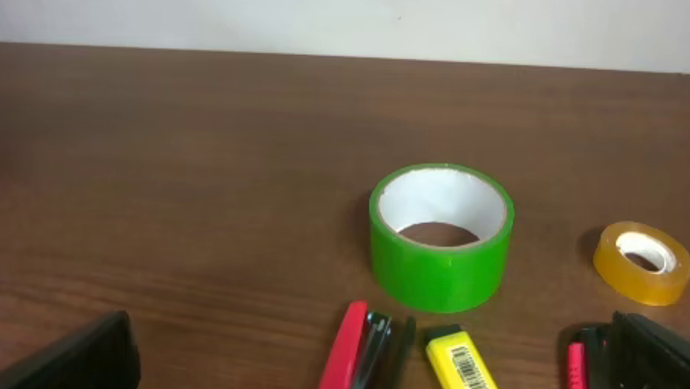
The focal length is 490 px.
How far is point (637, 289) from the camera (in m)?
0.299
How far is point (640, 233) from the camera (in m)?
0.325
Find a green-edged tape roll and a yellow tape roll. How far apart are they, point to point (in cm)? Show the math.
Green-edged tape roll: pixel (442, 279), depth ≈ 27.9 cm
Yellow tape roll: pixel (633, 241), depth ≈ 32.4 cm
Gap across the image ≈ 13.4 cm
Depth gap = 32.4 - 27.9 = 4.5 cm
Distance = √(gap across the image² + depth gap²) = √(13.4² + 4.5²) = 14.1 cm
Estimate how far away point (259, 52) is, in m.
0.649
